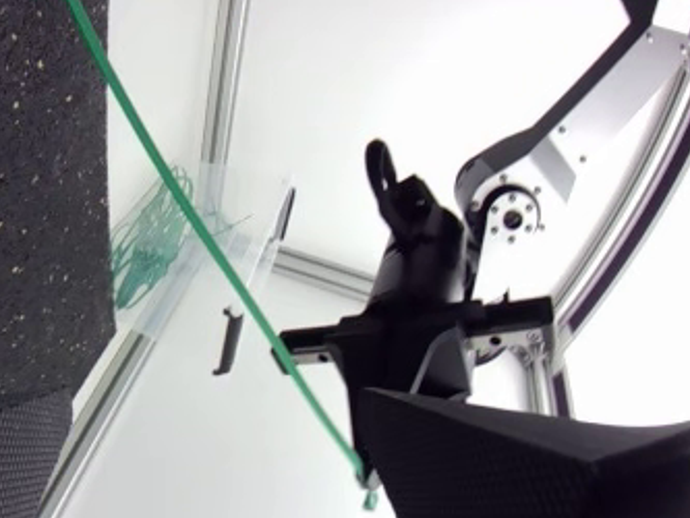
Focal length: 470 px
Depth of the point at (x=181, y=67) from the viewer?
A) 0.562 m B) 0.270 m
A) 0.562 m
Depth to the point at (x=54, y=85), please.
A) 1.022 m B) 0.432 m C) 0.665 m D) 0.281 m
D) 0.281 m
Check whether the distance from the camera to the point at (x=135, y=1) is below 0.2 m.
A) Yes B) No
B) No
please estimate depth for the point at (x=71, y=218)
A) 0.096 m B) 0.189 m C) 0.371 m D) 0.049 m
C) 0.371 m
